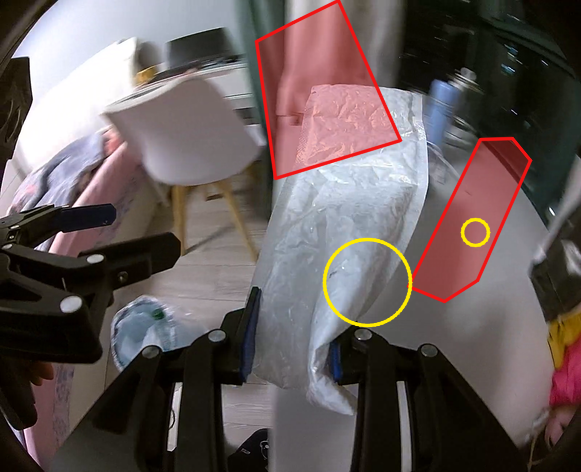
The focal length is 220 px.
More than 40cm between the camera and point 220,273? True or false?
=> true
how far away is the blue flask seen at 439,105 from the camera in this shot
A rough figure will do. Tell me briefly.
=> About 33cm.
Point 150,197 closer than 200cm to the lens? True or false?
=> true
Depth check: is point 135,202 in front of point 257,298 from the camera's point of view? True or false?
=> false
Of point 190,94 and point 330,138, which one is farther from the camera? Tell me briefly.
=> Looks like point 190,94.
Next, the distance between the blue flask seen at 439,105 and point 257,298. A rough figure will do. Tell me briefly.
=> The distance is about 52cm.
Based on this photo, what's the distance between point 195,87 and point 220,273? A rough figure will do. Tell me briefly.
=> ~78cm
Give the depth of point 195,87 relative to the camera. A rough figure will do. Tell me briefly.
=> It's roughly 35cm from the lens.
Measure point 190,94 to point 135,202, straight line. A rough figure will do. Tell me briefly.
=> About 90cm, straight-line.
